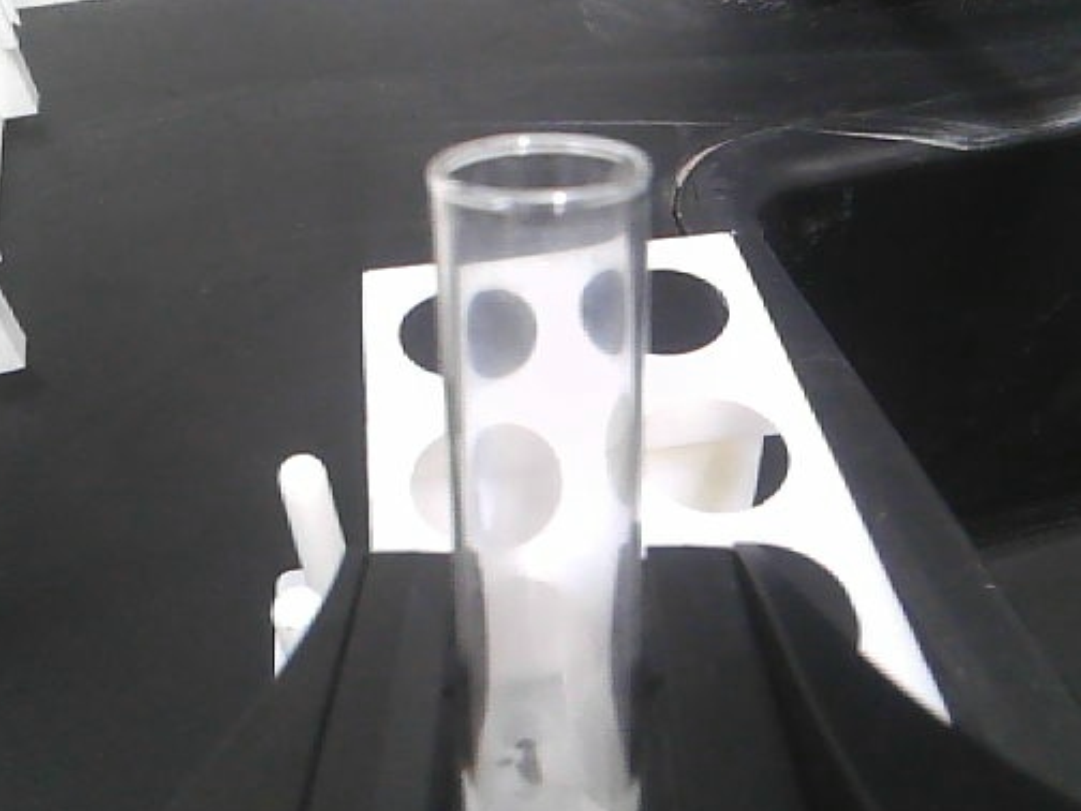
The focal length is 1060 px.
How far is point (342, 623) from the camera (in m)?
0.101
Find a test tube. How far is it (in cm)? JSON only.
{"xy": [537, 213], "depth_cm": 8.6}
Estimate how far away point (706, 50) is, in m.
0.437
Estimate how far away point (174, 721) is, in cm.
23.6
